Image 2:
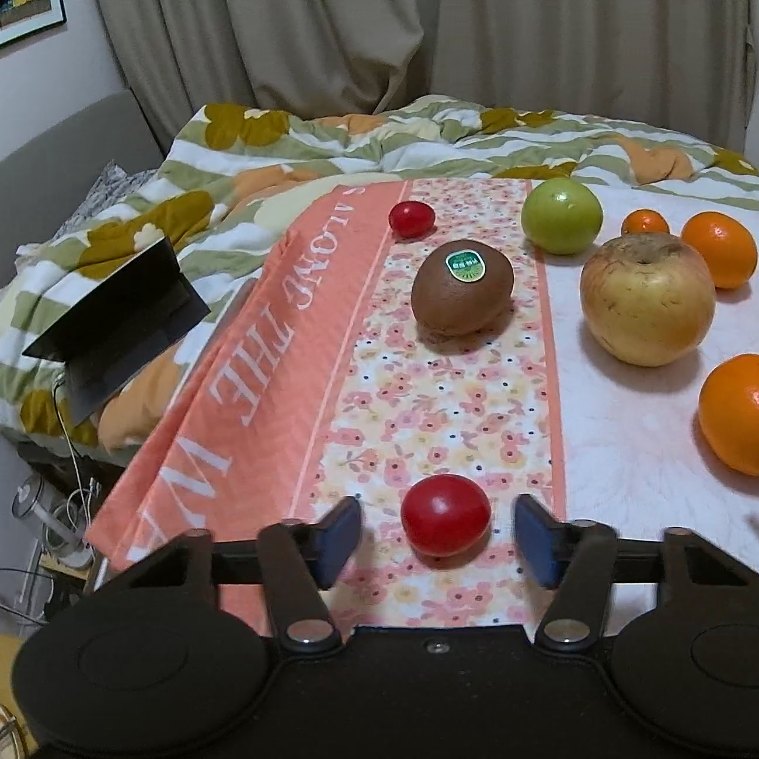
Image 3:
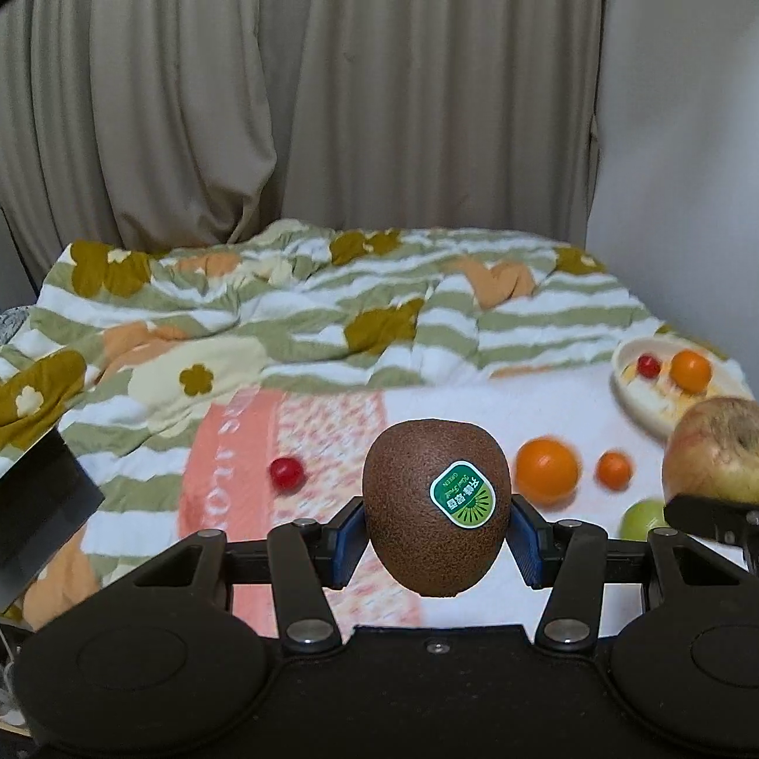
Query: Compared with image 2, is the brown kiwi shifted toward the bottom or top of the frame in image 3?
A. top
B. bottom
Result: B
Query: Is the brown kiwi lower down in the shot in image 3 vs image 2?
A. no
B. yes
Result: B
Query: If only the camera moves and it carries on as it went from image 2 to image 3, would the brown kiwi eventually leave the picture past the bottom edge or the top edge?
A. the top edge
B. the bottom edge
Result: B
